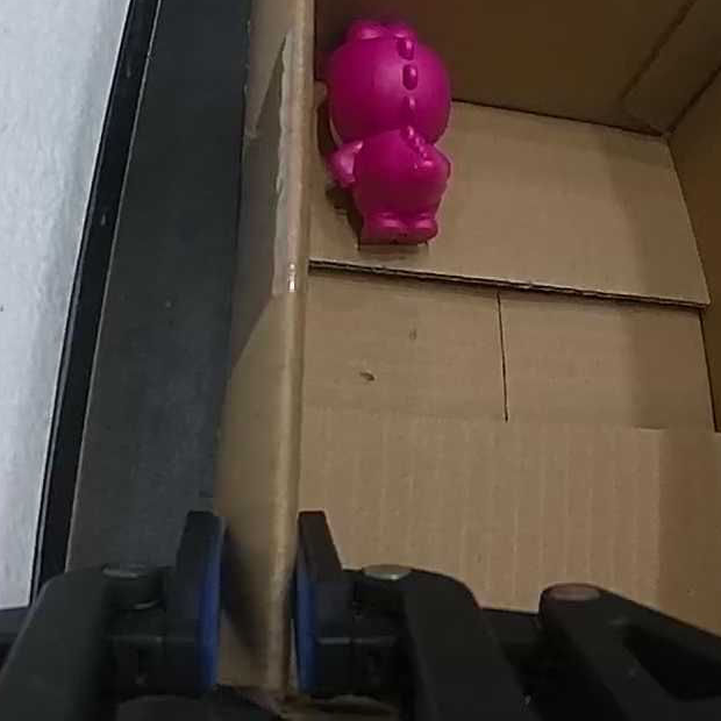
<question>How much is the width of the red toy at column 387, row 86 (mm)? Tell me briefly.</question>
<answer>roughly 30 mm</answer>
<question>how long the red toy at column 387, row 86 is (mm)? Tell me briefly.</question>
<answer>60 mm, roughly.</answer>
<question>Please estimate how far the red toy at column 387, row 86 lies from the cardboard box at column 652, row 370. (Unit: mm) Tell me briefly.</question>
<answer>About 115 mm, straight-line.</answer>
